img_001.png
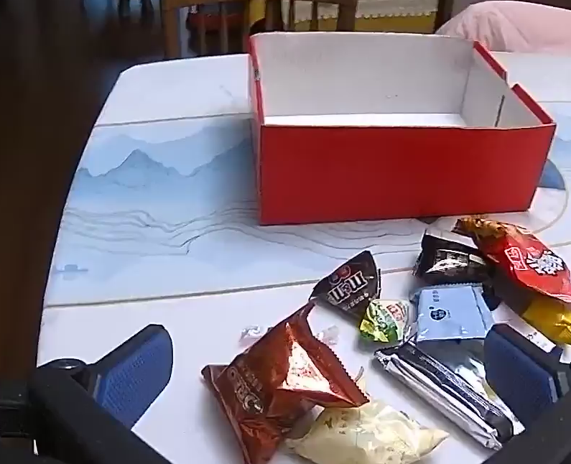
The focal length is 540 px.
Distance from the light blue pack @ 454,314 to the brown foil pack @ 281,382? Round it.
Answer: From the brown foil pack @ 281,382 to the light blue pack @ 454,314 it is 15 centimeters.
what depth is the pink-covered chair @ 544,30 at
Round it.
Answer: Along the camera's viewing axis, the pink-covered chair @ 544,30 is 98 centimeters out.
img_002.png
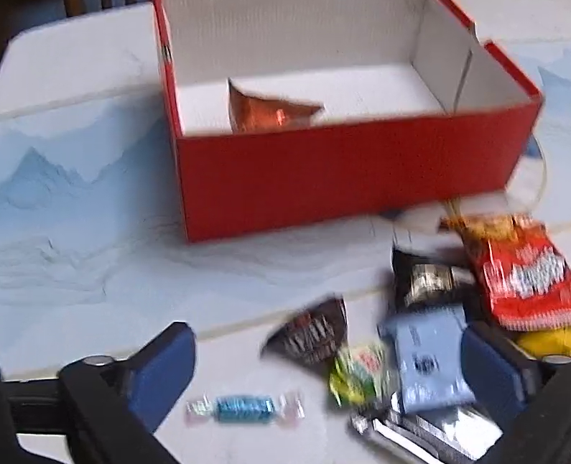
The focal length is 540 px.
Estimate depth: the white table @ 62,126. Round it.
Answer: Looking through the camera, the white table @ 62,126 is about 48 centimeters away.
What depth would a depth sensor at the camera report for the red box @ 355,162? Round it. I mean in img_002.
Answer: Measured from the camera, the red box @ 355,162 is 37 centimeters away.
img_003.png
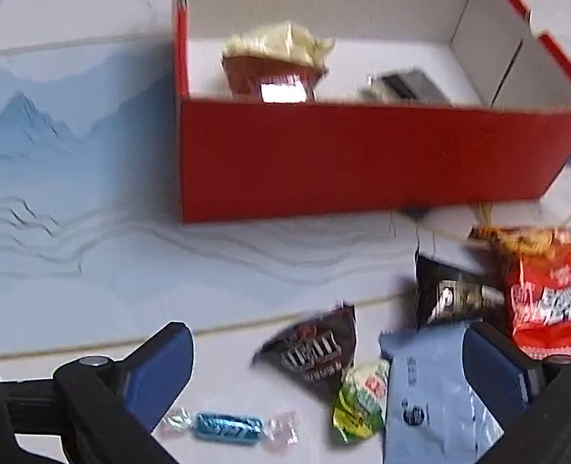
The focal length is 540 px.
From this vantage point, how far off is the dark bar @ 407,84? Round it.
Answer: In camera coordinates, the dark bar @ 407,84 has a depth of 41 centimeters.
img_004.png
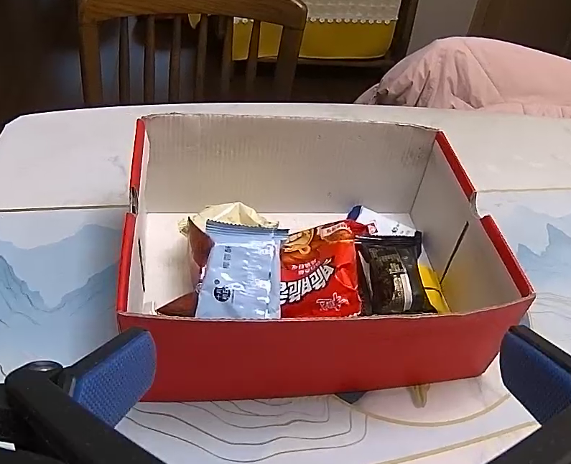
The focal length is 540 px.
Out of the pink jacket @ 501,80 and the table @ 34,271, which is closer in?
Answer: Depth-wise, of the pink jacket @ 501,80 and the table @ 34,271, the nearer is the table.
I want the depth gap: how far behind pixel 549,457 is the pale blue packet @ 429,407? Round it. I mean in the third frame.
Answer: Along the optical axis, the pale blue packet @ 429,407 is offset behind pixel 549,457 by 20 centimeters.
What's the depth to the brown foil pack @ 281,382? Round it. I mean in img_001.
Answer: Judging by eye, the brown foil pack @ 281,382 is 31 centimeters from the camera.
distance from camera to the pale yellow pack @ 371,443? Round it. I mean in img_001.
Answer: Measured from the camera, the pale yellow pack @ 371,443 is 30 centimeters away.
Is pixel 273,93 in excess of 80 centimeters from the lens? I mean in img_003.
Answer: No
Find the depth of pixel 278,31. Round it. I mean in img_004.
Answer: The camera depth at pixel 278,31 is 200 centimeters.
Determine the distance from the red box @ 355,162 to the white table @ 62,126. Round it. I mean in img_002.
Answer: The actual distance between the red box @ 355,162 and the white table @ 62,126 is close to 29 centimeters.
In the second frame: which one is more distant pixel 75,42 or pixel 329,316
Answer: Seen from the camera, of pixel 75,42 and pixel 329,316 the further one is pixel 75,42.
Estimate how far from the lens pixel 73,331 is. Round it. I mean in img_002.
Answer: Pixel 73,331 has a depth from the camera of 34 centimeters.
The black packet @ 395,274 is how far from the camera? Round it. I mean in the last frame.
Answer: The depth of the black packet @ 395,274 is 41 centimeters.
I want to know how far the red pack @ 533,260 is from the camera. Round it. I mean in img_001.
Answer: The distance between the lens and the red pack @ 533,260 is 40 centimeters.
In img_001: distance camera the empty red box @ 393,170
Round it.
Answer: From the lens, the empty red box @ 393,170 is about 47 centimeters away.
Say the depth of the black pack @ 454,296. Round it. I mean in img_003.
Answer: The photo places the black pack @ 454,296 at a depth of 30 centimeters.
